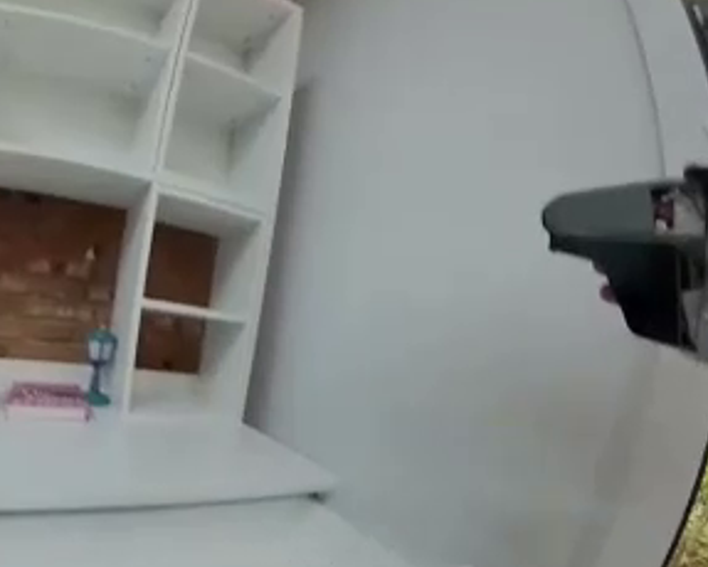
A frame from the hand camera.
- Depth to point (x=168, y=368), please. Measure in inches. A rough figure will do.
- about 39 inches
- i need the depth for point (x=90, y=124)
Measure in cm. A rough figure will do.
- about 81 centimetres
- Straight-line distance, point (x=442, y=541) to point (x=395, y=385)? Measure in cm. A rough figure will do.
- about 33 centimetres
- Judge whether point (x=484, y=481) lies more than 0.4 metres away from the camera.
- yes
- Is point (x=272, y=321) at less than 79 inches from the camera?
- yes
